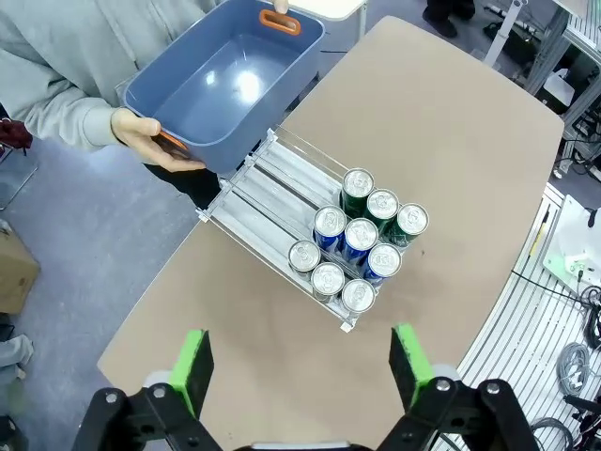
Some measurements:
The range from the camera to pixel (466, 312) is 60.1 centimetres.
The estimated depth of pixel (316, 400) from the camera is 57.8 centimetres.
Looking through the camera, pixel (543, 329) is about 69.1 centimetres away.
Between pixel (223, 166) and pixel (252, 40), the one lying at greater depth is pixel (252, 40).
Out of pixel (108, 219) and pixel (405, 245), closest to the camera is pixel (405, 245).
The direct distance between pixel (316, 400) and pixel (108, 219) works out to 161.1 centimetres.
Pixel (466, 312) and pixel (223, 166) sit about 52.1 centimetres from each other.
